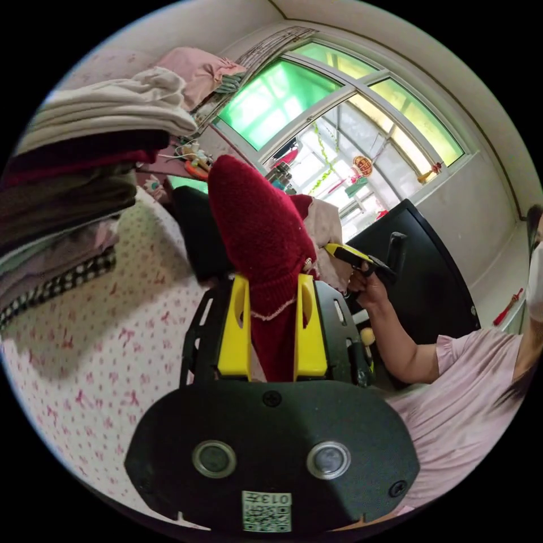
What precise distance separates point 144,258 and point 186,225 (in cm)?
17.6

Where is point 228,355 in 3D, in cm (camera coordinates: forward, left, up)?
(6.6, 2.1, -3.7)

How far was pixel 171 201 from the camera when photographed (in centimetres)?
46.4

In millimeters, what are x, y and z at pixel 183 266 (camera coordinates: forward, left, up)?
(401, 249, 25)

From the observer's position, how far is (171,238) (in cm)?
41.1

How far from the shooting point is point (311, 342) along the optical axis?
0.237 ft

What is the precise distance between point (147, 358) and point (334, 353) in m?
0.329

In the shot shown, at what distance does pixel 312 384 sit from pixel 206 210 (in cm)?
52.0

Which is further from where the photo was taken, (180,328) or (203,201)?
(203,201)

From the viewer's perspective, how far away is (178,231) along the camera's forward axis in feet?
1.463

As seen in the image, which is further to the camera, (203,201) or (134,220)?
(203,201)

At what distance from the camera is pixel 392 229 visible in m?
0.621

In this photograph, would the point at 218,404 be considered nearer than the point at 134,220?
Yes

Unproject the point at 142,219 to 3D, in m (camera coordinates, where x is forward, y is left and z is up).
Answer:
(0.352, 0.379, 0.164)

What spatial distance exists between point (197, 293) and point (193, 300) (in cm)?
2.3

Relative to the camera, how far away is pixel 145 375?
0.646 ft

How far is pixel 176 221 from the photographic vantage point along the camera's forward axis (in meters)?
0.455

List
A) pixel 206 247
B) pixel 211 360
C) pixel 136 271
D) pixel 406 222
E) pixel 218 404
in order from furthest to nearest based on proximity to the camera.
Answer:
pixel 406 222, pixel 206 247, pixel 136 271, pixel 211 360, pixel 218 404

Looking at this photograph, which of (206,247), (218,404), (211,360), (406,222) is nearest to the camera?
(218,404)

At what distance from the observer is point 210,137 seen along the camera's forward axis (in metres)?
1.015

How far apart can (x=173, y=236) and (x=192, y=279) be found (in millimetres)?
155

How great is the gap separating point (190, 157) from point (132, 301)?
106.4cm

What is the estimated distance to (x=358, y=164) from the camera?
1913 mm
